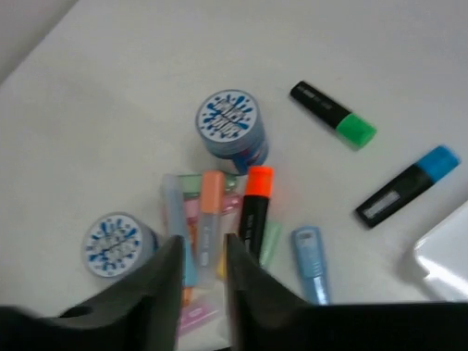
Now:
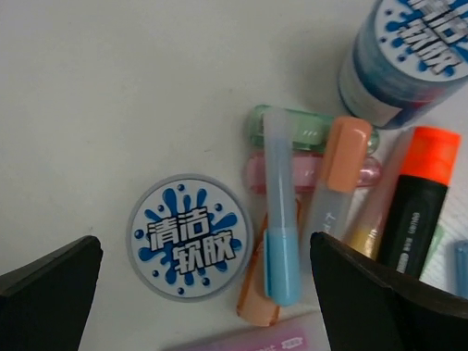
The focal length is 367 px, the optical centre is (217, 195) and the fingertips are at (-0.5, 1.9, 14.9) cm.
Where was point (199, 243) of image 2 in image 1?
[118, 246]
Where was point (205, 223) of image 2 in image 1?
[121, 235]
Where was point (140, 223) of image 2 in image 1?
[88, 242]
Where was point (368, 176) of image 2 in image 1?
[235, 203]
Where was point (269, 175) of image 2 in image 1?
[167, 211]
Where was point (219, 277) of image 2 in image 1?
[129, 262]
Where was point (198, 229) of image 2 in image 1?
[118, 239]
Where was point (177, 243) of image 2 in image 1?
[106, 248]
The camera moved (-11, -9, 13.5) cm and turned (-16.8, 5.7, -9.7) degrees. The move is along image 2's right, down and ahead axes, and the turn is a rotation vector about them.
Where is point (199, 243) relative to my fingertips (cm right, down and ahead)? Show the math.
Same point in image 1: (118, 246)
Lens distortion: small
Without the rotation = (118, 246) rotated by (16.8, -5.7, 9.7) degrees = (78, 116)
Parallax in y = 116 - 243 = -127 px
Pixels from centre = 116 - 195 = -79 px
Depth = (focal length · move down - pixels from centre · move ahead) / parallax = (367 · (-9) - (-79) · 13.5) / (-127) = (-3303 - (-1066.5)) / (-127) = -2236.5 / (-127) = 17.6 cm
Right of the camera = (x - centre x) · depth / focal length = (199 - 217) · 17.6 / 367 = -0.9 cm
Down from the camera = (y - centre y) · depth / focal length = (243 - 195) · 17.6 / 367 = 2.3 cm
Offset = (right, down, depth) - fingertips = (-0.9, 2.3, 17.6) - (-0.5, 1.9, 14.9) = (-0.4, 0.4, 2.7) cm
Would the fingertips close on that exact spot? no
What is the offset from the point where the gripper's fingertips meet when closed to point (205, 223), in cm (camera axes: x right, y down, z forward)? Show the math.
Same point in image 1: (121, 235)
Lens distortion: small
Without the rotation = (121, 235) rotated by (16.8, -5.7, 9.7) degrees = (82, 105)
Parallax in x = 82 - 205 = -123 px
Pixels from centre = 82 - 217 = -135 px
Depth = (focal length · move right - pixels from centre · move ahead) / parallax = (367 · (-11) - (-135) · 13.5) / (-123) = (-4037 - (-1822.5)) / (-123) = -2214.5 / (-123) = 18.0 cm
Right of the camera = (x - centre x) · depth / focal length = (205 - 217) · 18.0 / 367 = -0.6 cm
Down from the camera = (y - centre y) · depth / focal length = (223 - 195) · 18.0 / 367 = 1.4 cm
Offset = (right, down, depth) - fingertips = (-0.6, 1.4, 18.0) - (-0.5, 1.9, 14.9) = (-0.1, -0.5, 3.1) cm
Would the fingertips close on that exact spot? no
